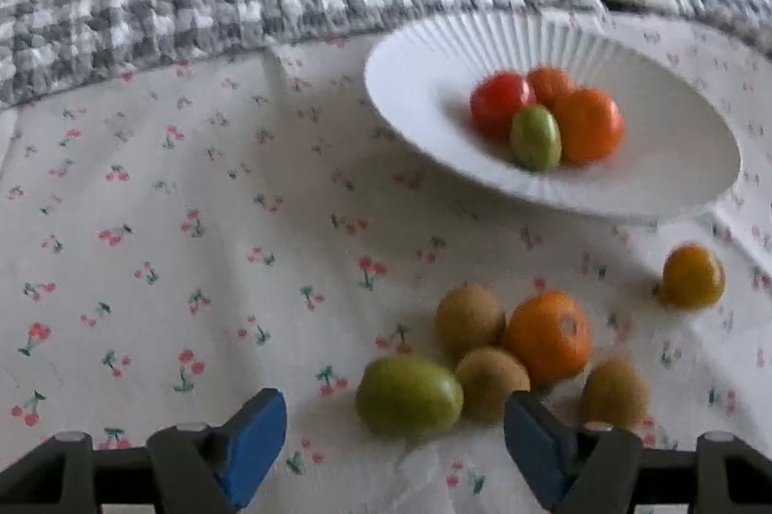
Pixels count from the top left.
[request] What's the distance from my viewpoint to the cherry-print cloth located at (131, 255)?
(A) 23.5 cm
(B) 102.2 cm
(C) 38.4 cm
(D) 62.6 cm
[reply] A
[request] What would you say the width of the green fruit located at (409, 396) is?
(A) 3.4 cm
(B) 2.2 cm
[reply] A
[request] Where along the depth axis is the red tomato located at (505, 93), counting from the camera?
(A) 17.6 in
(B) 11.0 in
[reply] B
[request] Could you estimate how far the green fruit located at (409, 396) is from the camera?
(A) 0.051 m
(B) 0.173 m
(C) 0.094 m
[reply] B
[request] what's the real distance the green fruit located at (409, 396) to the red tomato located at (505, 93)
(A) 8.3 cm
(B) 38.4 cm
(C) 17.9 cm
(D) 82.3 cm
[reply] C
